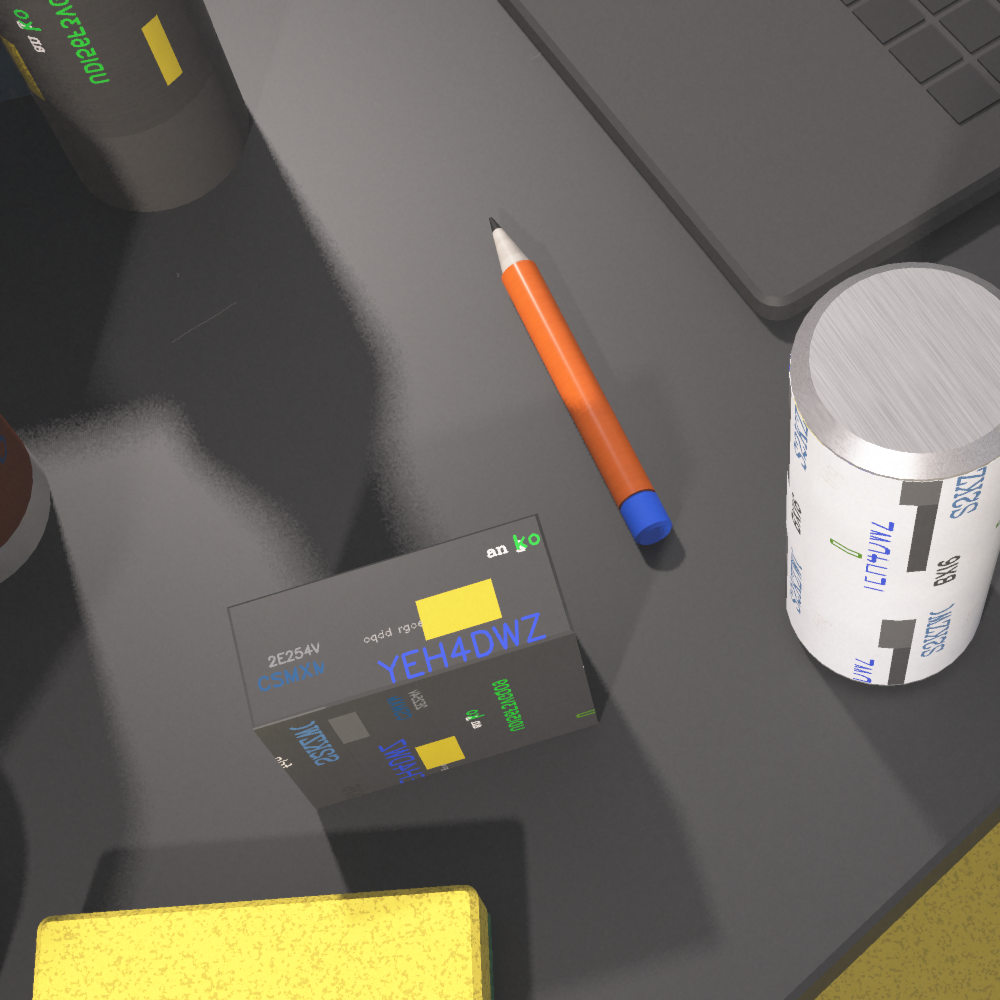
Question: Estimate, in the real 3D scene, the distance from the spot at (438, 148) to the box @ (413, 663). Roughly is fine.
Answer: Straight line: 21cm.

Question: Check which of the box @ (413, 663) and the marker @ (581, 393) is farther from the camera.
Answer: My answer is the marker.

Question: Can you tell if the spot at (622, 742) is closer to the camera than the can @ (894, 470)? True or false?
Answer: false

Question: What's the depth to the spot at (438, 148)? Roughly is fine.
Answer: The spot at (438, 148) sits about 59cm away.

